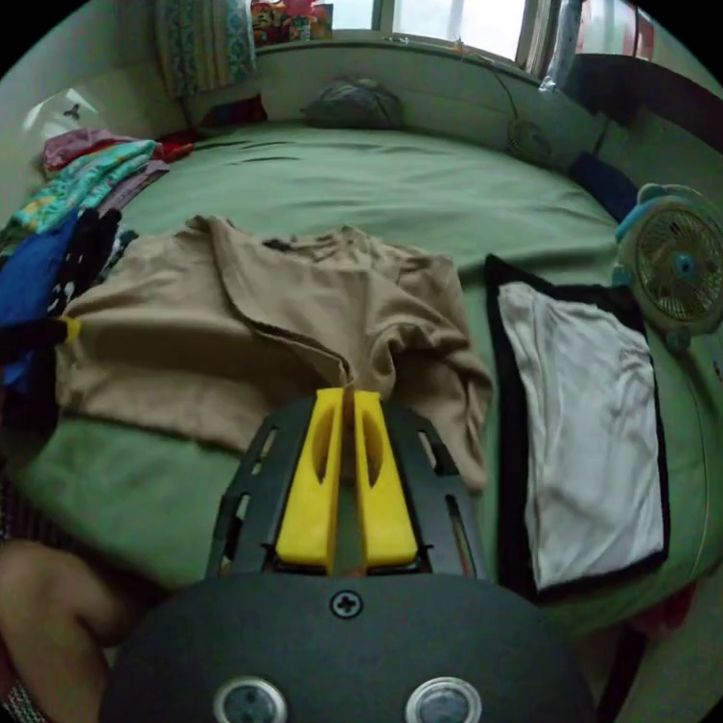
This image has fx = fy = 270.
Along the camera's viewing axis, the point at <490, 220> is 46 cm out.
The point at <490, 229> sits 43 cm from the camera.
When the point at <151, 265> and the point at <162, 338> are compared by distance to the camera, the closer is the point at <162, 338>.
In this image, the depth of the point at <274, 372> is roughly 26 cm.
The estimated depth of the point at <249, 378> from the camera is 26 cm.
